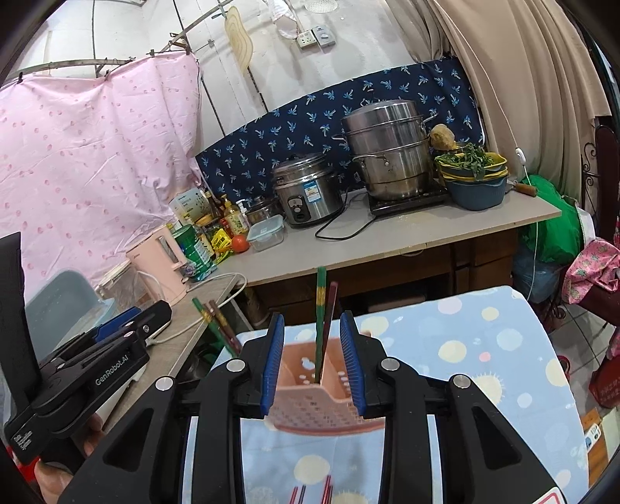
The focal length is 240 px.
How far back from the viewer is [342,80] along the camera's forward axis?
0.94 m

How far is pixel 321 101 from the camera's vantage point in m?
0.92

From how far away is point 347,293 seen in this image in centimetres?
81.8

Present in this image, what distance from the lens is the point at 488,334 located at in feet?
1.01

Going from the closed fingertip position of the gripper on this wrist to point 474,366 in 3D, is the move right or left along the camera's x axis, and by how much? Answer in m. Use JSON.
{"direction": "right", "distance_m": 0.244}

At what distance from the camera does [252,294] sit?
3.007 feet

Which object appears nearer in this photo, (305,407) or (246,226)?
(305,407)

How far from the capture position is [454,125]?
0.78 metres

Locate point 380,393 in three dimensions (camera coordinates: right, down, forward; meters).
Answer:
(0.022, 0.042, 0.066)

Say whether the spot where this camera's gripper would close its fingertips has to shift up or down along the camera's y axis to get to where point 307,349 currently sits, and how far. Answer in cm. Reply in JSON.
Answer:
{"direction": "down", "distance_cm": 7.3}

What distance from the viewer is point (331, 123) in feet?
3.18

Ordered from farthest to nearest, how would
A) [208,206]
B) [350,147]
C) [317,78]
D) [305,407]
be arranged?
[208,206] > [317,78] > [350,147] > [305,407]

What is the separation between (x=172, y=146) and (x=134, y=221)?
1.471 ft

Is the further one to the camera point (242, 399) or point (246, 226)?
point (246, 226)

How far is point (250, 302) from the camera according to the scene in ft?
2.94

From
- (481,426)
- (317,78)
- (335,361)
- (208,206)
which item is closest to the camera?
(481,426)

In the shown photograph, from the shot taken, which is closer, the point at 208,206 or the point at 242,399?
the point at 242,399

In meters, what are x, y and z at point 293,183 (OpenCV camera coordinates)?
(-0.066, -0.287, 0.869)

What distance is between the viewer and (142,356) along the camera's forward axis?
101 mm

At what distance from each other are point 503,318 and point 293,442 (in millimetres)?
405

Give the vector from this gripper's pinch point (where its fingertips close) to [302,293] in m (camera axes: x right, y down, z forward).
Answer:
(-0.033, 0.082, 0.740)

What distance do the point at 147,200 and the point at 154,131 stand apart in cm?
35.0

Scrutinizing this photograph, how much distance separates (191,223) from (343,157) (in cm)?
76.5

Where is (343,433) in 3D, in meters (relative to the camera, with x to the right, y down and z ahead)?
(0.045, 0.245, 0.274)

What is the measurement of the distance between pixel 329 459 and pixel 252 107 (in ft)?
4.64

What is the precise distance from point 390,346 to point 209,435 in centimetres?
39.2

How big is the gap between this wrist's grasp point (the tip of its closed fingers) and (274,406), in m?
0.20
